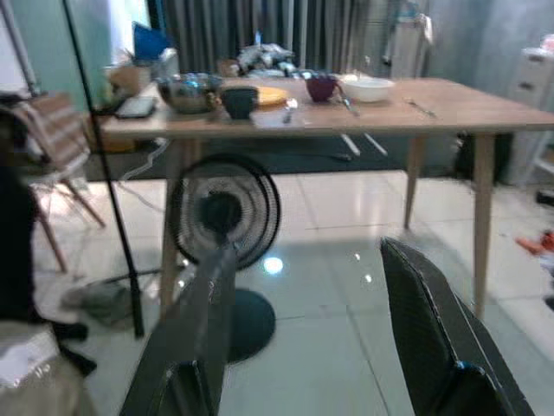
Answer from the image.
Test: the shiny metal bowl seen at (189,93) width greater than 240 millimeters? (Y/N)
N
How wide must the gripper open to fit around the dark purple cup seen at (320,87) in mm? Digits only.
75
